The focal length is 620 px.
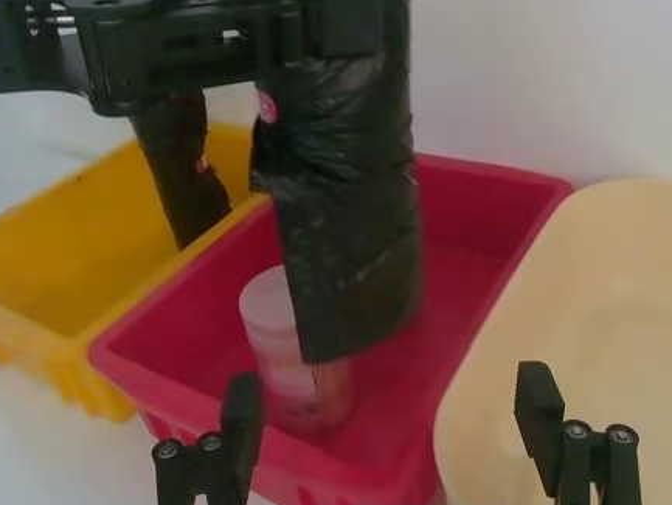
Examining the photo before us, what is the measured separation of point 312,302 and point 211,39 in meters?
0.094

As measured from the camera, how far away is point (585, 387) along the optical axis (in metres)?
0.333

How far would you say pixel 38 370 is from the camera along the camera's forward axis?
385 mm

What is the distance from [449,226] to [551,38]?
145 mm

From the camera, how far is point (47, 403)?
0.387m

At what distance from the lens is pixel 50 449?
357 millimetres

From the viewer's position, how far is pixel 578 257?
36.8cm

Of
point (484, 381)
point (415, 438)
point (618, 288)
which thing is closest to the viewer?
point (415, 438)

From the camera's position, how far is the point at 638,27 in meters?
0.324

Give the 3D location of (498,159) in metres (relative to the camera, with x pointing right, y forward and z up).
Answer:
(0.111, 0.414, 0.064)

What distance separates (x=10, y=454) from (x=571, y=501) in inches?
13.27

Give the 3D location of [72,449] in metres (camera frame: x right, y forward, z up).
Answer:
(-0.150, 0.355, -0.112)

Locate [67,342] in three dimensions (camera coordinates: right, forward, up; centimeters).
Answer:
(-13.9, 32.2, -4.7)

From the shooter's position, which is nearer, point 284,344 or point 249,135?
point 284,344

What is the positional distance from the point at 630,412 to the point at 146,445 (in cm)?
26.5

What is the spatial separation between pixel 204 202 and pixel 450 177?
180 mm

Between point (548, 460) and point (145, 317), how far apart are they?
24.2 cm

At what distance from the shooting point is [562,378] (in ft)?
1.115

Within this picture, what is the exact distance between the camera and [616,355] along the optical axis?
0.347m

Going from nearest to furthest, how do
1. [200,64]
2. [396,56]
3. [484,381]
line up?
[200,64]
[396,56]
[484,381]

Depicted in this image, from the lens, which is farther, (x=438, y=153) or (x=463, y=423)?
(x=438, y=153)

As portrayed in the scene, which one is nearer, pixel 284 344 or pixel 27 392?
pixel 284 344

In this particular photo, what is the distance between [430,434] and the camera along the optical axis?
0.243 m
